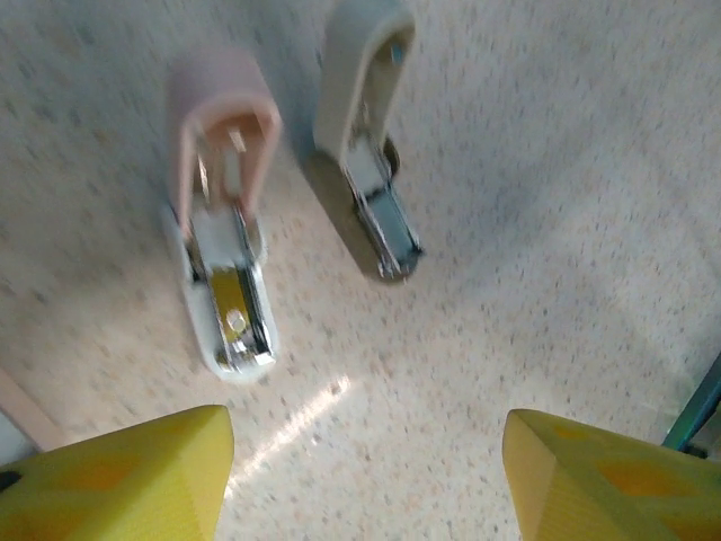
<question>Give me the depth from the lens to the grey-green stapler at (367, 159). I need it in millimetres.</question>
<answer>163 mm</answer>
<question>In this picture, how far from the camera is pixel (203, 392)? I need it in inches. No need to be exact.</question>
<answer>6 in</answer>
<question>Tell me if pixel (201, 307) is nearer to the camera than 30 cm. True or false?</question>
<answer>True</answer>
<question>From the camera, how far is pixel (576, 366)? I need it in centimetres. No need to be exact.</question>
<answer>26 cm</answer>
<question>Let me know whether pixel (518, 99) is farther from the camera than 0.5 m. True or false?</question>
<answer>False</answer>
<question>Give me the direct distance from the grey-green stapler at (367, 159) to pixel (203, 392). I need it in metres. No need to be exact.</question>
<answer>0.10 m</answer>
